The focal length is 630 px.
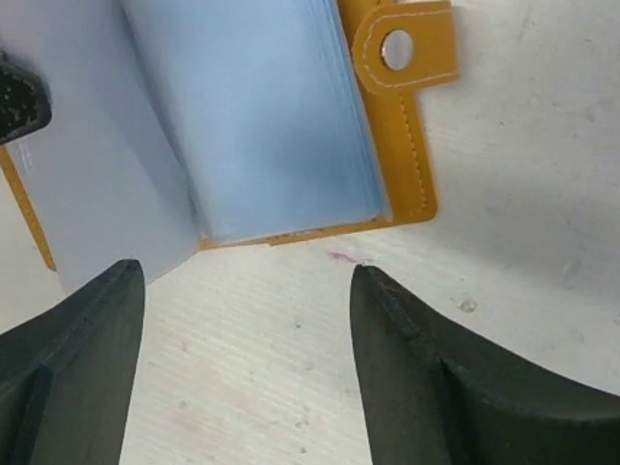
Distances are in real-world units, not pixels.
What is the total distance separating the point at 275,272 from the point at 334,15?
3.61 inches

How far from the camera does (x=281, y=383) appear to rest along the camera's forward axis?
0.239 m

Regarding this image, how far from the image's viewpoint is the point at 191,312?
241 mm

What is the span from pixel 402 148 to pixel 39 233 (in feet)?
0.495

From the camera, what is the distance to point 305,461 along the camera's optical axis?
24.8 centimetres

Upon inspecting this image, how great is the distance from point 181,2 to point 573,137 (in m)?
0.119

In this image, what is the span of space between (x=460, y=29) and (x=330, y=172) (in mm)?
55

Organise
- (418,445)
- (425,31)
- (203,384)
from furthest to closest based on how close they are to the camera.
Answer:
(203,384) > (425,31) > (418,445)

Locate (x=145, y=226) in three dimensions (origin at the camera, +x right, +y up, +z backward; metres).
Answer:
(-0.053, 0.002, -0.196)

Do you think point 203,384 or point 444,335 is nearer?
point 444,335

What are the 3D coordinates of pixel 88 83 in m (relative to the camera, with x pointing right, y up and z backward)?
(-0.062, 0.042, -0.169)

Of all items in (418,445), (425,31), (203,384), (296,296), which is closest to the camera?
(418,445)

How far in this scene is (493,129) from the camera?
0.611ft

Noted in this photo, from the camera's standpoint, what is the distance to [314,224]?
0.657 ft

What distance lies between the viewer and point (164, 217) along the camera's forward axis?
0.664 feet

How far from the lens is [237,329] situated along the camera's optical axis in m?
0.237

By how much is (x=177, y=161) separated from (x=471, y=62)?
0.319ft

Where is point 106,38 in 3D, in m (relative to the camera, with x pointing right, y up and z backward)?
(-0.060, 0.057, -0.177)

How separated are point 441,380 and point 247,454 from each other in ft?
0.627

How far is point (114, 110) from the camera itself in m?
0.180

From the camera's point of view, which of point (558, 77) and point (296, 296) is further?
point (296, 296)

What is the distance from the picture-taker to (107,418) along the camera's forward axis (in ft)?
0.365
